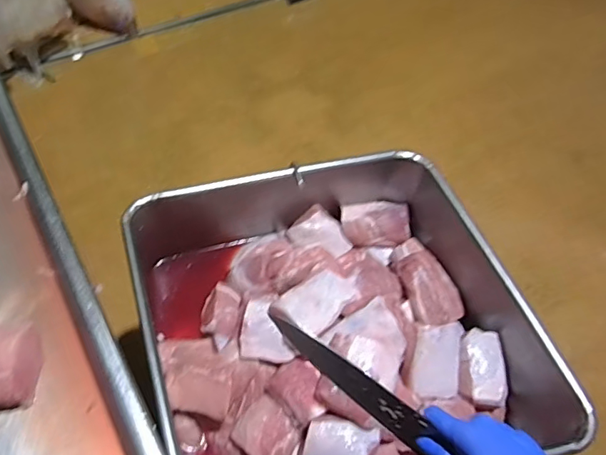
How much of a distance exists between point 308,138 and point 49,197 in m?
1.50

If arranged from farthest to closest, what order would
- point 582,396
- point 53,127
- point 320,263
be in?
point 53,127 → point 320,263 → point 582,396

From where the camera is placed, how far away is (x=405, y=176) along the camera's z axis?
3.855 ft

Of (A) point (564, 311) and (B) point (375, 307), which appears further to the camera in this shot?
(A) point (564, 311)

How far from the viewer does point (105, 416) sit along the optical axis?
2.082ft

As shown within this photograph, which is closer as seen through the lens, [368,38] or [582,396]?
[582,396]

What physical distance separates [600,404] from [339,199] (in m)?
1.30

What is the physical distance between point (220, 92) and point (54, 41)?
90.0cm

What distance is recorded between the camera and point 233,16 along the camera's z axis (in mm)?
2439

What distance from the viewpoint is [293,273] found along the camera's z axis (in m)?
1.06

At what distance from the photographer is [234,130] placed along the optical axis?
206.0cm

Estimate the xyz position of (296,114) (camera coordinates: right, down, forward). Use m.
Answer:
(-0.034, -0.485, 2.165)

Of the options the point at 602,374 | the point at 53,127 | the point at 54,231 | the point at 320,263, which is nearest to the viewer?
the point at 54,231

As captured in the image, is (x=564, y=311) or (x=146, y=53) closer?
(x=564, y=311)

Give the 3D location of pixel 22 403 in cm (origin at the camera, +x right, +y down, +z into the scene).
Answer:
(-37.9, 23.8, 61.8)

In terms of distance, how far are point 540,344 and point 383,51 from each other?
165.0cm

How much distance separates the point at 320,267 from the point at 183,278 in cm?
34.8

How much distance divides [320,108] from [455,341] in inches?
55.15

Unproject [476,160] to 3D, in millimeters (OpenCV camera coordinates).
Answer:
(719, -278, 2194)

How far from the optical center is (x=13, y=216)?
0.79 m

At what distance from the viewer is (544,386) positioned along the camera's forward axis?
3.087 feet

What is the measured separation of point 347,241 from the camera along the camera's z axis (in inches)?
47.96

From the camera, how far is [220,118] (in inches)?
80.44
